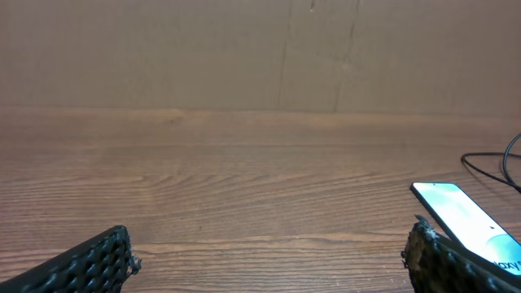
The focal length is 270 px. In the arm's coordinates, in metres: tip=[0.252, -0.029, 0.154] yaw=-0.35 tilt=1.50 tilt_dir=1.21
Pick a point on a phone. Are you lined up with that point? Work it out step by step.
Phone: at (467, 224)
Where the gripper would land if lowered straight down: below the image
Error right in the image ~ 0.285 m
Error up in the image ~ 0.178 m
Image right, in the arm's axes = (cos(yaw), sin(yaw)) = (cos(-0.35), sin(-0.35)) = (0.939, -0.343)
Image up, in the arm's axes = (-sin(yaw), cos(yaw)) = (0.343, 0.939)
Move = error right * image right + error up * image up = 0.285 * (0.939, -0.343) + 0.178 * (0.343, 0.939) = (0.329, 0.069) m
New position = tip + move = (0.252, -0.029) + (0.329, 0.069) = (0.581, 0.040) m
Distance to move = sqrt(0.329**2 + 0.069**2) = 0.336 m
Lined up (within 0.02 m)? 0.336 >= 0.02, so no
